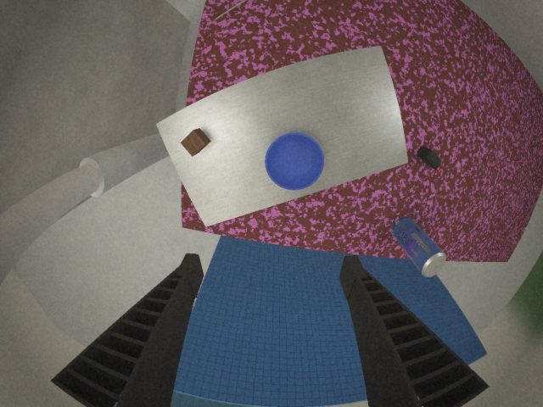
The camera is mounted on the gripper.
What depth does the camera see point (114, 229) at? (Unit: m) ~1.160 m.
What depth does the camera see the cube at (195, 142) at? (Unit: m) ~0.301 m.
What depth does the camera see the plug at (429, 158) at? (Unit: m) ~0.290 m.
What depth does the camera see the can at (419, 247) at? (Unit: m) ~0.296 m.
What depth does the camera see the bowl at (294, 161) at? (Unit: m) ~0.338 m.
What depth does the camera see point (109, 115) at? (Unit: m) ~0.442 m.
